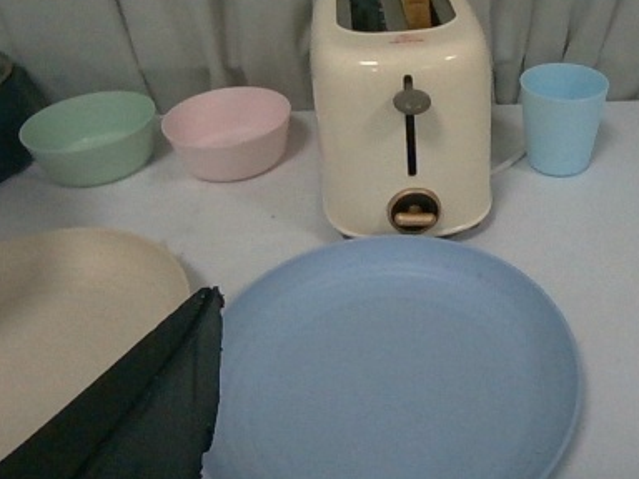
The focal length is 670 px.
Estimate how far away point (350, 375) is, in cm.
40.6
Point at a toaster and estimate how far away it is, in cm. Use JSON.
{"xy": [401, 92], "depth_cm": 43.6}
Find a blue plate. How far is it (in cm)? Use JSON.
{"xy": [401, 375], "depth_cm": 40.5}
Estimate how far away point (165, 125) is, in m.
0.62
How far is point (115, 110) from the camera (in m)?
0.68
